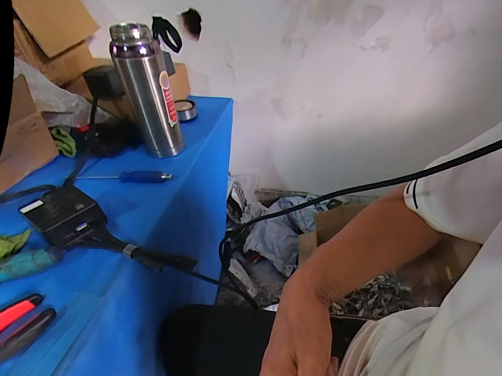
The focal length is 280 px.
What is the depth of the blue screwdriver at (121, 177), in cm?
50.2
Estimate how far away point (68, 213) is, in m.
0.376
